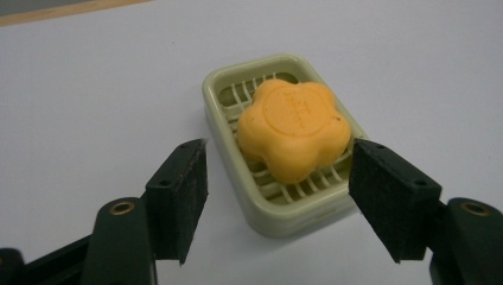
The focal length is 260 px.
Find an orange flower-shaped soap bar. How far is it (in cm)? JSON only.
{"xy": [294, 130], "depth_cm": 14.7}
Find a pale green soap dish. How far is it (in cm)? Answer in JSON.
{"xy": [284, 208], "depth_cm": 13.4}
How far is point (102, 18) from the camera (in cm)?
28.3
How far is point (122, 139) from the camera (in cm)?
19.6
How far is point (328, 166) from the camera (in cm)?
15.8
